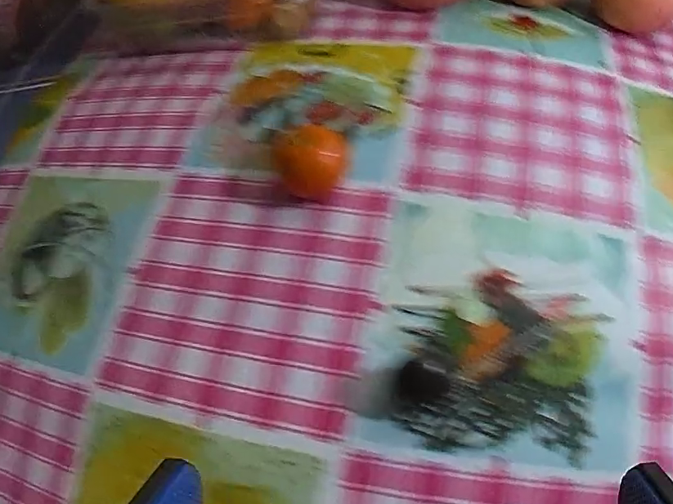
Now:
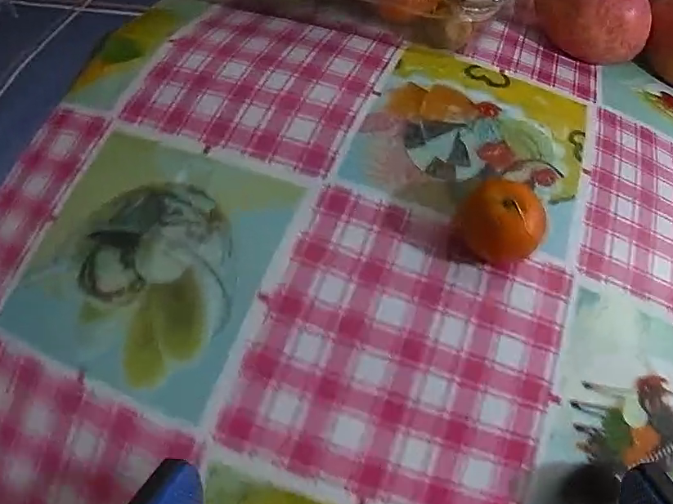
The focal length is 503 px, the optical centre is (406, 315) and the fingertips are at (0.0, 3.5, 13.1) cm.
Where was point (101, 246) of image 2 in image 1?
[26, 262]
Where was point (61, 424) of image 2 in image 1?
[1, 397]
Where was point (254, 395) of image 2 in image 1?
[124, 346]
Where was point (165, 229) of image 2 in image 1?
[67, 238]
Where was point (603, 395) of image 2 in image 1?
[434, 296]
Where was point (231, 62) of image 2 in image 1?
[114, 101]
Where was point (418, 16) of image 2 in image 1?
[261, 19]
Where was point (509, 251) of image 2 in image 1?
[314, 185]
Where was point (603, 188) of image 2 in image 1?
[431, 111]
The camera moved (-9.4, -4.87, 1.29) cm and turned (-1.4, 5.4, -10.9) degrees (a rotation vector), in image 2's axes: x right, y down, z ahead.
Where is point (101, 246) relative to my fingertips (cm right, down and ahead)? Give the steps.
Same point in image 1: (26, 262)
Lens distortion: too large to triangulate
Depth ~ 19.4 cm
Right of the camera ~ -13.6 cm
Down from the camera ~ -3.1 cm
Offset = (right, down, depth) - fingertips = (-13.6, -3.1, 19.4) - (0.0, 3.5, 13.1) = (-13.6, -6.6, 6.3) cm
Would closing now pinch that exact spot? no
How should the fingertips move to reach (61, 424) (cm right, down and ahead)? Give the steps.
Same point in image 1: (1, 397)
Lens distortion: too large to triangulate
Depth ~ 16.5 cm
Right of the camera ~ -13.9 cm
Down from the camera ~ 4.4 cm
Offset = (right, down, depth) - fingertips = (-13.9, 4.4, 16.5) - (0.0, 3.5, 13.1) = (-13.9, 0.9, 3.4) cm
Would closing now pinch that exact spot? no
